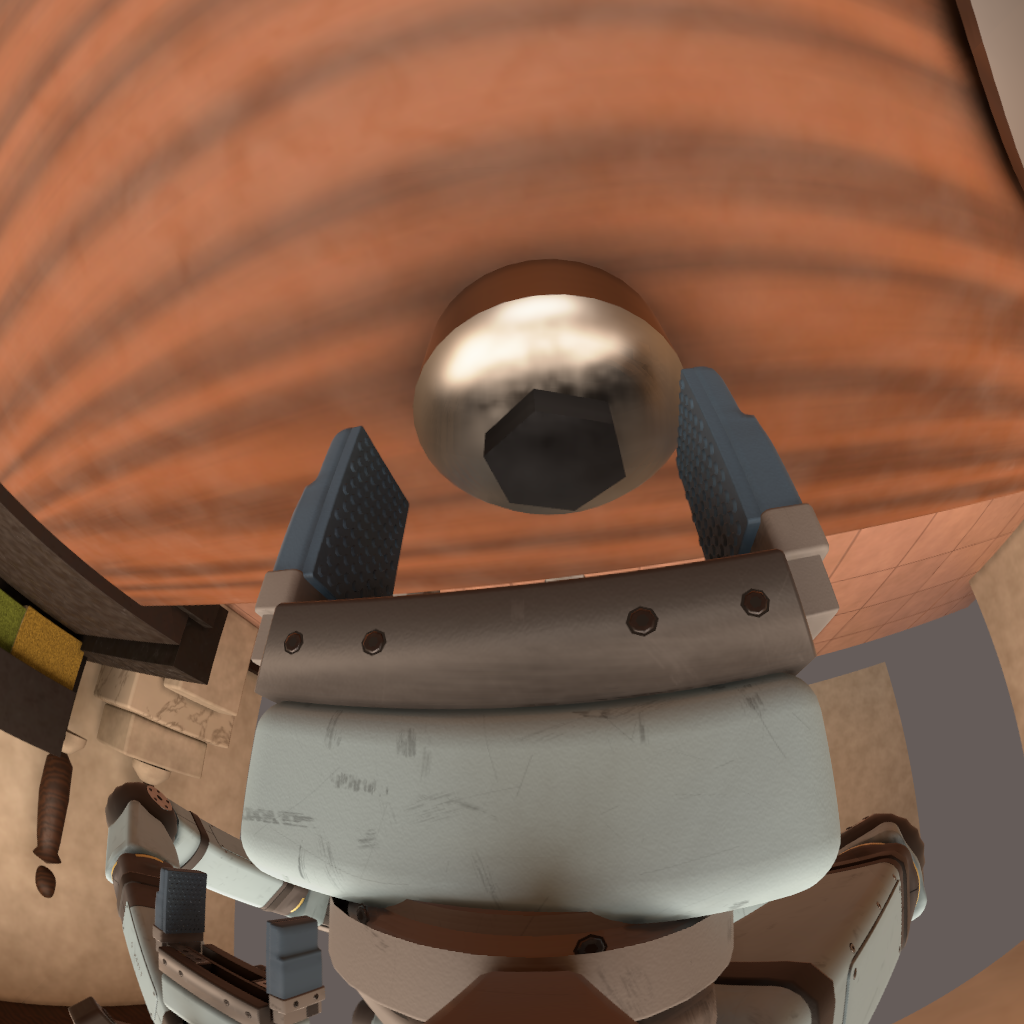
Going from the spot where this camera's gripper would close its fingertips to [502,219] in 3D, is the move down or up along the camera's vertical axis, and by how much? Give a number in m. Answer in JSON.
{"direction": "up", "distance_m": 0.077}

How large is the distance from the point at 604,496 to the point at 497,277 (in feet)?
0.30

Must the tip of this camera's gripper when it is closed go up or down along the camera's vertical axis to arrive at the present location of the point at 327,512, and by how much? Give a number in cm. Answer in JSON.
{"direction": "down", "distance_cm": 2.1}

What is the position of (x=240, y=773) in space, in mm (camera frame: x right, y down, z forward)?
(-2143, 2064, 2574)

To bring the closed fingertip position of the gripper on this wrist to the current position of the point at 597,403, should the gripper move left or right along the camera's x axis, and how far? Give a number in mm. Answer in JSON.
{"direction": "right", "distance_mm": 22}

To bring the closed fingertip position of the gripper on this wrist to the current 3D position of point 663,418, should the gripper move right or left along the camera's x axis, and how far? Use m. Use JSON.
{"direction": "right", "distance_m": 0.046}

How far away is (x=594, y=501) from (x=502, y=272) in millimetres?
93

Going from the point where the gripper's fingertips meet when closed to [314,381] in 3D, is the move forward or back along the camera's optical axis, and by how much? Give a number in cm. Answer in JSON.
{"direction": "forward", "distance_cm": 4.6}

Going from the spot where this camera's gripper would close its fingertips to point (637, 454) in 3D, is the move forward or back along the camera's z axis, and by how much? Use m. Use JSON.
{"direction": "forward", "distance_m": 0.022}

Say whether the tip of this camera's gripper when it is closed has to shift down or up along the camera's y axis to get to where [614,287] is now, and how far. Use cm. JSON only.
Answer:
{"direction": "up", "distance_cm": 5.3}

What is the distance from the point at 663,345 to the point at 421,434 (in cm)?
8.8

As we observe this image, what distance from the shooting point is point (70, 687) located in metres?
1.20

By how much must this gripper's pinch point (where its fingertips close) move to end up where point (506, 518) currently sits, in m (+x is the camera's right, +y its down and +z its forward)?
(-0.008, 0.024, 0.121)

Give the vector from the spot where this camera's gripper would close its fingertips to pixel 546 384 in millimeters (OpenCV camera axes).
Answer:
(6, -18, -1)

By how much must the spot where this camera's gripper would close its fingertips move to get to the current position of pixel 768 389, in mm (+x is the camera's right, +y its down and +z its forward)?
(115, -36, 45)

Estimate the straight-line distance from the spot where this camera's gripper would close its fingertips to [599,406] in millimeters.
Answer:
25

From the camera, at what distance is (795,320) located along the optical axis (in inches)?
5.74

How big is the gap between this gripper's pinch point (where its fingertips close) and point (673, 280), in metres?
0.09

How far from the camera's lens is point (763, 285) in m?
0.14

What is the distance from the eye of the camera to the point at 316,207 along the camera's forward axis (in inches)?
4.58
